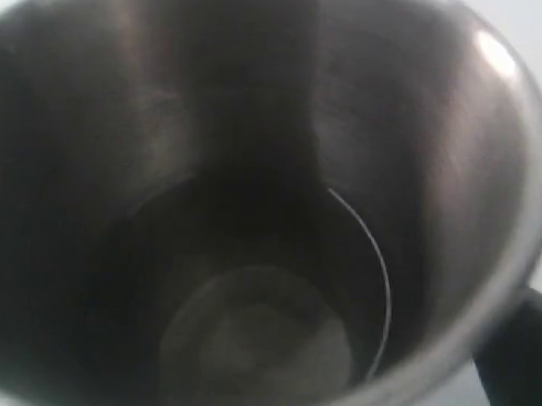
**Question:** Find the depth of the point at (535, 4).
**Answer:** 26.5 centimeters

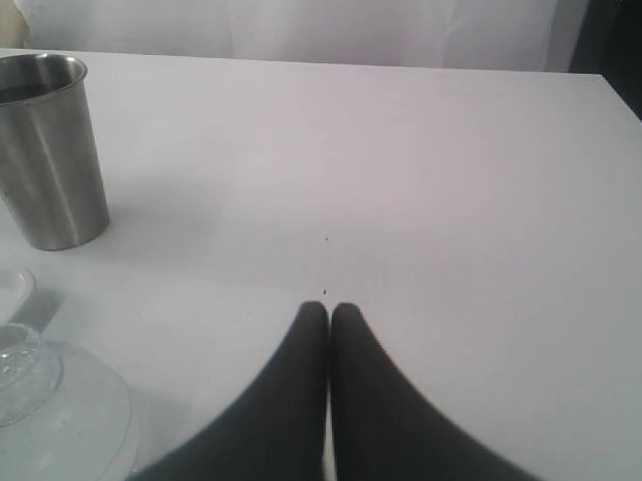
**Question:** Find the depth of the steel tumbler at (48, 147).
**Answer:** 32.7 centimeters

